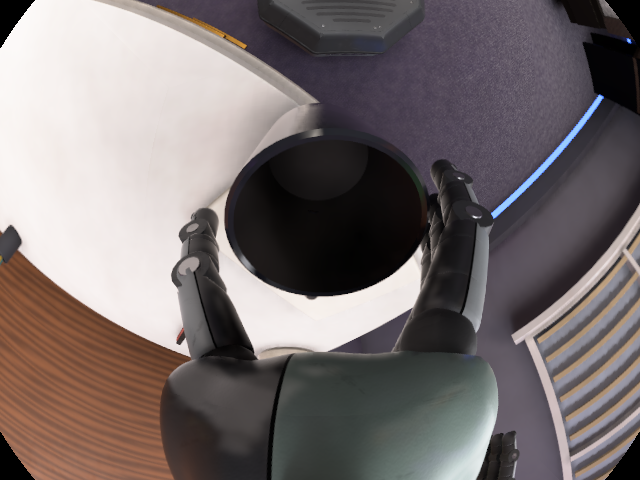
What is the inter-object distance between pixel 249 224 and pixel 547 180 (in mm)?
1747

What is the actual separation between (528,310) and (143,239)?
5.169 ft

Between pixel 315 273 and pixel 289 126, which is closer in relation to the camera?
pixel 289 126

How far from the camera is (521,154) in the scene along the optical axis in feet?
2.982

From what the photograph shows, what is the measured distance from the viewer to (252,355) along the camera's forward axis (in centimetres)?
6.5

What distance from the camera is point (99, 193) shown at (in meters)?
0.178

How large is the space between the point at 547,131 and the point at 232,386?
1.798m

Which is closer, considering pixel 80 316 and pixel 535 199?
pixel 80 316

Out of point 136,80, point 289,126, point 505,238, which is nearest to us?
point 289,126

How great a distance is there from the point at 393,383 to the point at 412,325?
1.8 centimetres

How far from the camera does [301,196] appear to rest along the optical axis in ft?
0.616

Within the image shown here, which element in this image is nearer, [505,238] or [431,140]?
[431,140]

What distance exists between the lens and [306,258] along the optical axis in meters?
0.139

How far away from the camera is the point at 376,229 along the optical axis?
0.136 m

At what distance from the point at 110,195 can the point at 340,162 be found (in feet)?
0.883

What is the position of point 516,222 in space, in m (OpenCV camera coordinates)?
(1.237, -0.110, 1.031)

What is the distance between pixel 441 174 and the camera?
10.1 centimetres

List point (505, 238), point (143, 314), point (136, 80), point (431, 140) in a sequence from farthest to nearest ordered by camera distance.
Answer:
point (505, 238), point (431, 140), point (143, 314), point (136, 80)

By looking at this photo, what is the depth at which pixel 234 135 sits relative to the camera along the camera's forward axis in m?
0.166

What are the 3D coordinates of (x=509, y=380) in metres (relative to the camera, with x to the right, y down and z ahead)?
(1.016, 0.754, 0.726)

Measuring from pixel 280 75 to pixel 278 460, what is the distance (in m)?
0.246

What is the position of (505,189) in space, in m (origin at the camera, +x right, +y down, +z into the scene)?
(1.198, -0.326, 1.079)

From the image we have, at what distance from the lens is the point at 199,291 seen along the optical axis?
0.077 m
